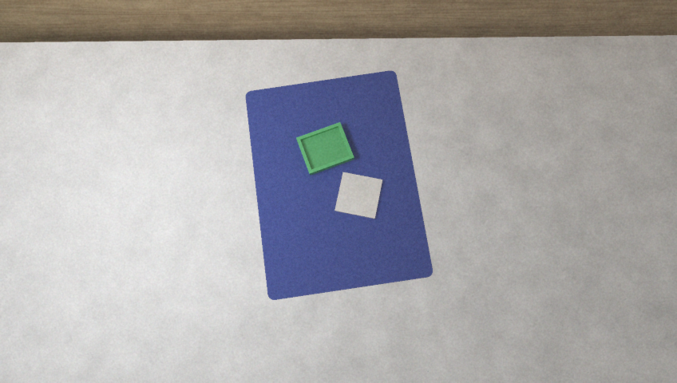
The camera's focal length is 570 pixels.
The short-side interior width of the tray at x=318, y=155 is 0.067 metres.
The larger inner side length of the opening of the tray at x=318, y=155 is 0.081 metres.
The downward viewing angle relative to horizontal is 76°.
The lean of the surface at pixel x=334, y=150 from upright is 90°.
